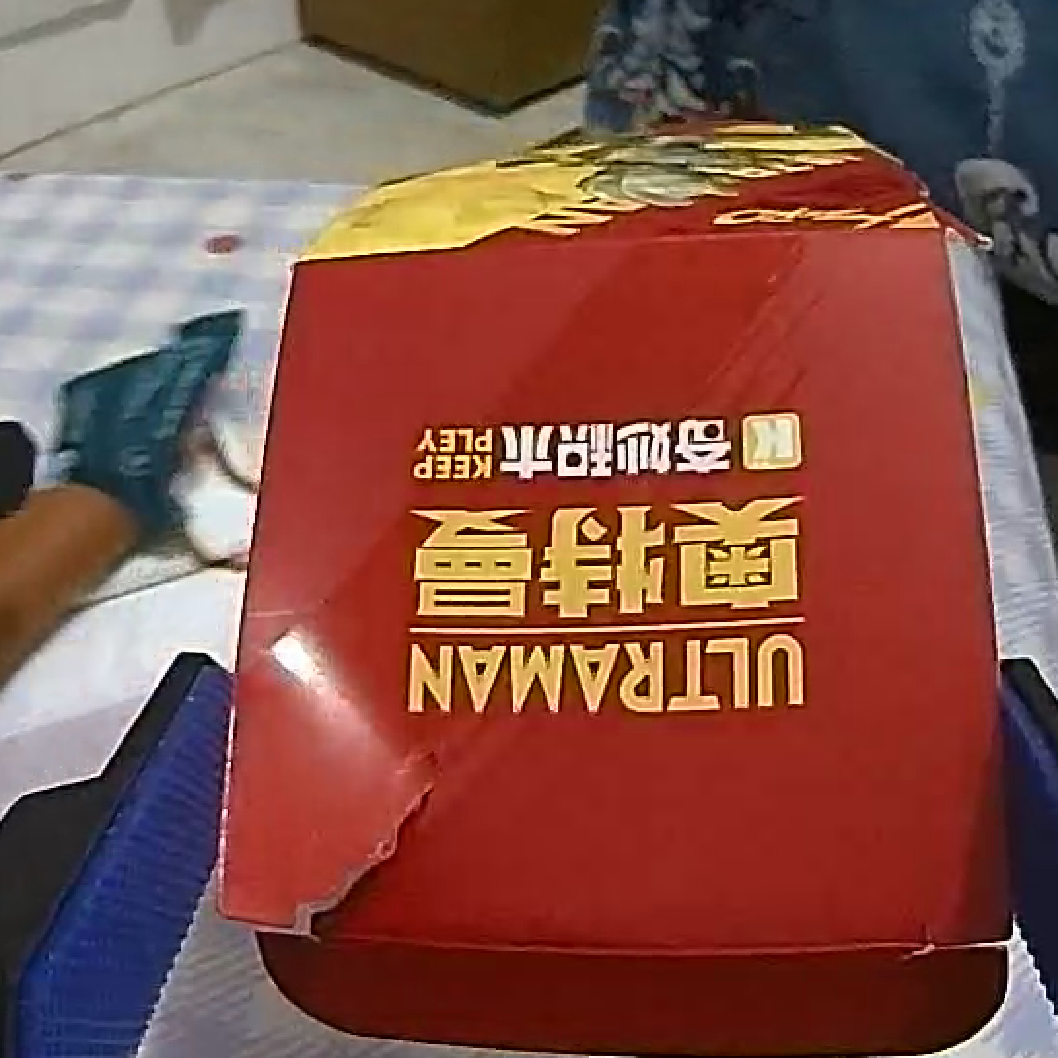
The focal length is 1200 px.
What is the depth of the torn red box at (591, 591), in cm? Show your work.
Actual span ≈ 7.7 cm
Edge pixels: (249, 591), (988, 591)
Apparent span = 988 − 249 = 739 px
Depth = focal length × actual span / apparent span = 1200 × 7.7 / 739 = 12.5 cm
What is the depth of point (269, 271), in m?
0.39
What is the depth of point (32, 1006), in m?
0.07
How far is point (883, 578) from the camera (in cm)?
11.6
